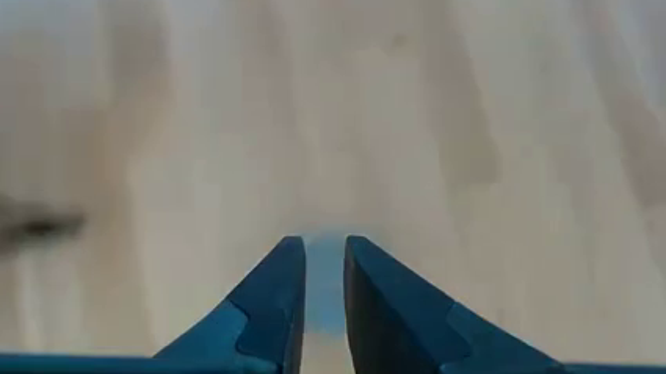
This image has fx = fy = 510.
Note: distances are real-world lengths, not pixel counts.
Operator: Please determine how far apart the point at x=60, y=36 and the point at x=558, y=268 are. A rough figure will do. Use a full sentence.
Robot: Taking depth into account, the point at x=60, y=36 and the point at x=558, y=268 are 429 mm apart.
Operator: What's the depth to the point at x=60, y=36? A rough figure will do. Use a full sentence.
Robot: The point at x=60, y=36 sits 387 mm from the camera.
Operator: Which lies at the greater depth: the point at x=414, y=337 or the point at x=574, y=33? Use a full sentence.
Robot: Measured from the camera, the farther of the point at x=414, y=337 and the point at x=574, y=33 is the point at x=574, y=33.
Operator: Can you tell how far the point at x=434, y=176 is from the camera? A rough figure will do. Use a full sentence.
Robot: The point at x=434, y=176 sits 398 mm from the camera.
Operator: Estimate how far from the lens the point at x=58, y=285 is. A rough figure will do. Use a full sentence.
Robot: The scene depth at the point at x=58, y=285 is 361 mm.
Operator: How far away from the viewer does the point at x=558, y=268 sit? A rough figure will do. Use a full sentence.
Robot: From where the picture was taken, the point at x=558, y=268 is about 397 mm away.
